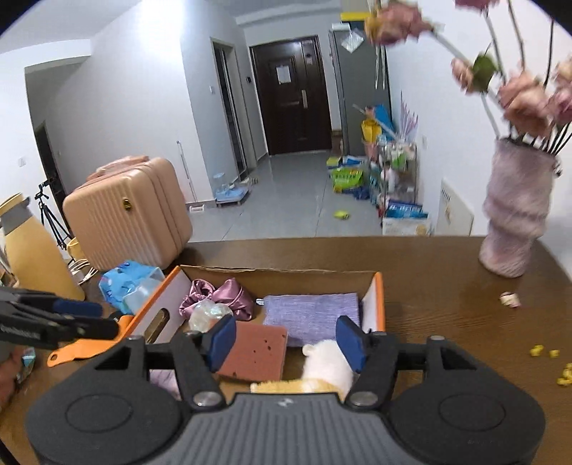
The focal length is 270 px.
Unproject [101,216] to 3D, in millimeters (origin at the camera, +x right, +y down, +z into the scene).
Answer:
(-411, -93, 481)

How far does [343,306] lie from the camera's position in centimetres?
36.0

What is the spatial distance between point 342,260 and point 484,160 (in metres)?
0.769

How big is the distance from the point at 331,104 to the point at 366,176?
2.246 metres

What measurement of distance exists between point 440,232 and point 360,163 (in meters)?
1.582

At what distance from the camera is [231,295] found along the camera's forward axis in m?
0.389

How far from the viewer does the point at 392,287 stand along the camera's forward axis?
1.381 feet

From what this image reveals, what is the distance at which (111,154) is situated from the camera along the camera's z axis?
267.0cm

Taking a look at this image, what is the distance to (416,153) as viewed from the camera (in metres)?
1.646

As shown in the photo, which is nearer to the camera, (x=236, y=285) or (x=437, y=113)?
(x=236, y=285)

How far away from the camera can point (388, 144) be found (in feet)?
5.716

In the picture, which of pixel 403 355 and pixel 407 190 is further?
pixel 407 190

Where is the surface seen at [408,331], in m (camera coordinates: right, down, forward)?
(0.171, 0.104, 0.340)

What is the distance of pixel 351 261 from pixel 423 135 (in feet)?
4.818

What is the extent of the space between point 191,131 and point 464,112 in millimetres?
2469

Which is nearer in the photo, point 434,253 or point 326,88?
point 434,253

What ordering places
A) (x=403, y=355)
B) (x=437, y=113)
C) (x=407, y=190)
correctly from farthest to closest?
(x=407, y=190) > (x=437, y=113) > (x=403, y=355)

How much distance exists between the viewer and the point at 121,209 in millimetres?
462

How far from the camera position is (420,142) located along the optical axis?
152.7 cm

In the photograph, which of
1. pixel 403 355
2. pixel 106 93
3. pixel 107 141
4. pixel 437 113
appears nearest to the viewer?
pixel 403 355

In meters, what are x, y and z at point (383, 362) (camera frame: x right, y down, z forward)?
(0.029, 0.032, 0.074)

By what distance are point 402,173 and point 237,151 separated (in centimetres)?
248.5

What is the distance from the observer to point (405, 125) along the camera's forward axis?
1826 millimetres
